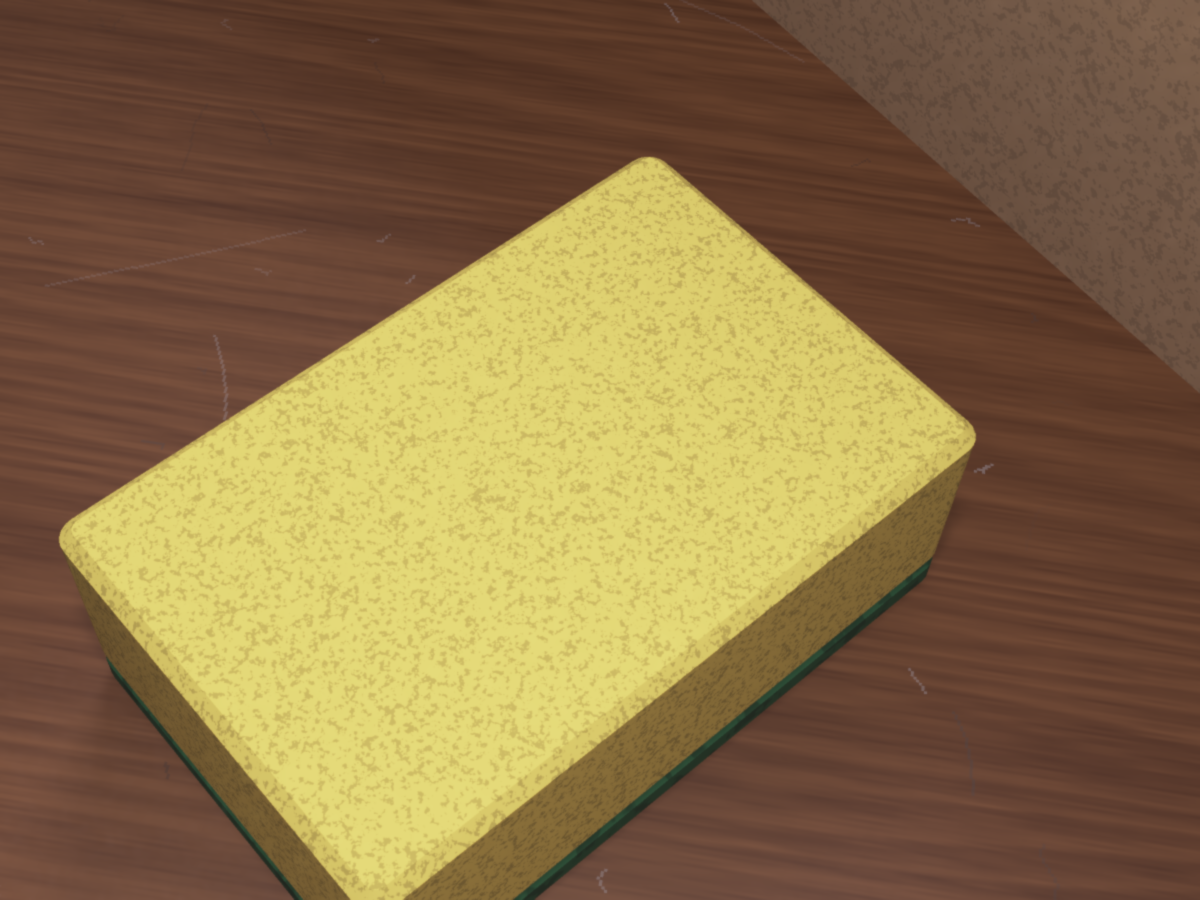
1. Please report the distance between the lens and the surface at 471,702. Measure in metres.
0.235
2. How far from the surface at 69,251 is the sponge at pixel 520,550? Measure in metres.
0.122
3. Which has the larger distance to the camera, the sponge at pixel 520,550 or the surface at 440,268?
surface at 440,268
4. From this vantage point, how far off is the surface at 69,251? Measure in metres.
0.325
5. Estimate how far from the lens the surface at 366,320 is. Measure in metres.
0.318
